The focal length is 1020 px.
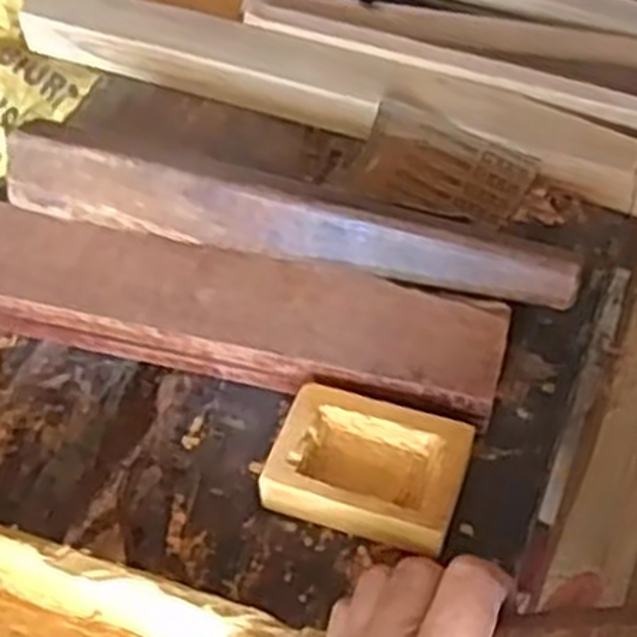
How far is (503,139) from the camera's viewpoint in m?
0.662

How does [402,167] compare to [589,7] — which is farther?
[589,7]

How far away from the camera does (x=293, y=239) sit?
580 mm

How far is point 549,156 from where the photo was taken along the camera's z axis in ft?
2.148

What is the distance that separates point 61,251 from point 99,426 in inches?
4.27

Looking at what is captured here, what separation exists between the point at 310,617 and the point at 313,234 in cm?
21.0

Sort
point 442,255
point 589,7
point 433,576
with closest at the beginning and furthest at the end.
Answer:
point 433,576
point 442,255
point 589,7

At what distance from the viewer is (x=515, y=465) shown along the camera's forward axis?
0.541 m

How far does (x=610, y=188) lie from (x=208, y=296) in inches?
10.57

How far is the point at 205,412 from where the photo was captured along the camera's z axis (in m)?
0.567

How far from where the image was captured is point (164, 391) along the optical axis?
58.3 cm

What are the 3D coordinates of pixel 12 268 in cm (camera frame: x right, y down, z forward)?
(-17.7, -2.9, 59.7)

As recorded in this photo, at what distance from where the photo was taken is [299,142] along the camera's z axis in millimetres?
724

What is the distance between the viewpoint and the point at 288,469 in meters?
0.508

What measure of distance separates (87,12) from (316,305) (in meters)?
0.336

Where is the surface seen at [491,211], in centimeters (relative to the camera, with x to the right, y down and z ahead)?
(11.2, -6.9, 66.0)

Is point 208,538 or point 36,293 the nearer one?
point 208,538

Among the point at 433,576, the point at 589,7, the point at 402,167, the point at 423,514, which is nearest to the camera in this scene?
the point at 433,576

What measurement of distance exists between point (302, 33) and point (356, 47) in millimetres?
43

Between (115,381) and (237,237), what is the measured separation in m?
0.109

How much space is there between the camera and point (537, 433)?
1.820ft

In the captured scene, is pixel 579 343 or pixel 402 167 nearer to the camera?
pixel 579 343

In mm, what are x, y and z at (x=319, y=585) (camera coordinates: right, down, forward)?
(0, 130, 498)
